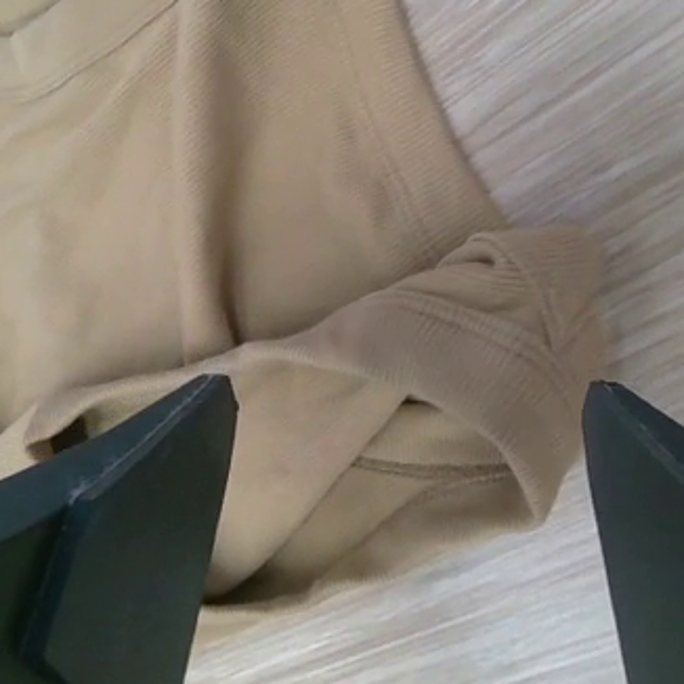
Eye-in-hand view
The forward offset of the cloth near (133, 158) from the gripper's fingertips along the gripper's axis is 13.0 centimeters.
In the left-right direction, the cloth is displaced from the claw by 9.3 centimeters left.
